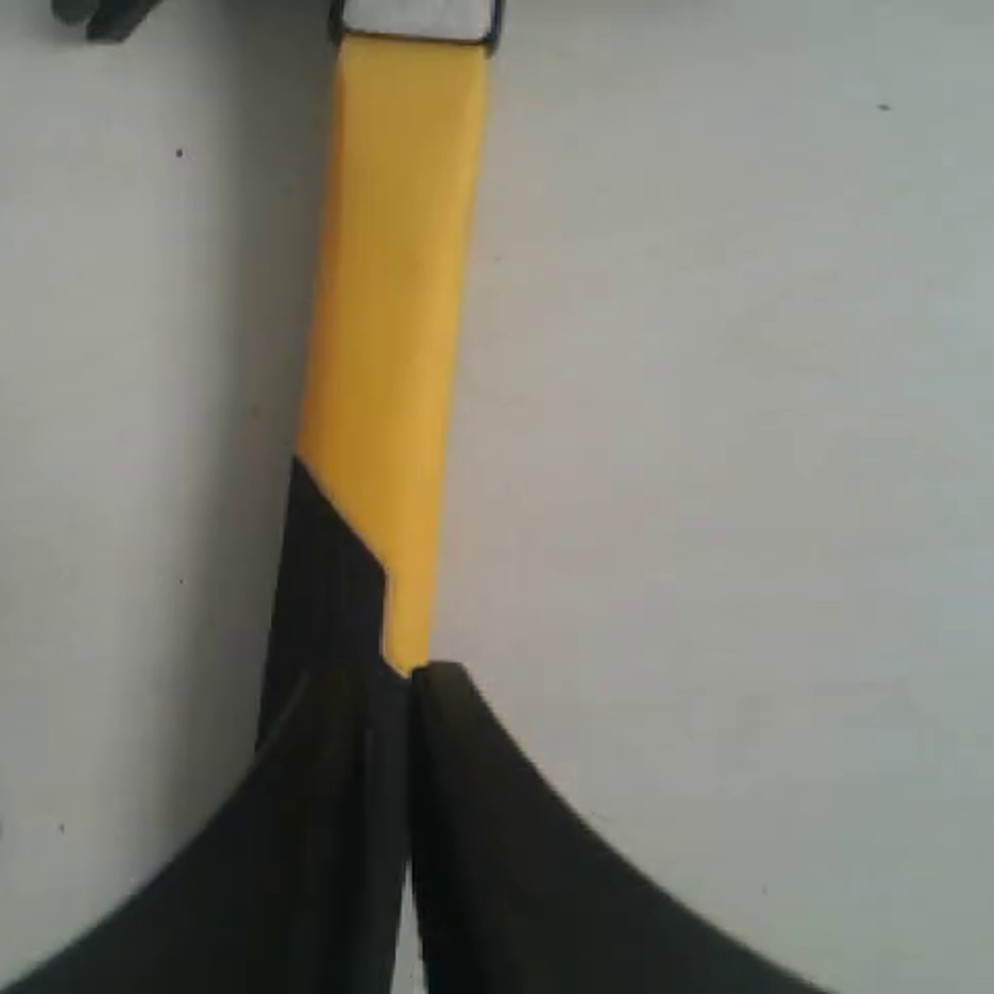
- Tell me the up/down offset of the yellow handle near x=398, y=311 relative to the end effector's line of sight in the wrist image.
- up: 3.9 cm
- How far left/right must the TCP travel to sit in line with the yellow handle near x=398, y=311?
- right: 0.3 cm
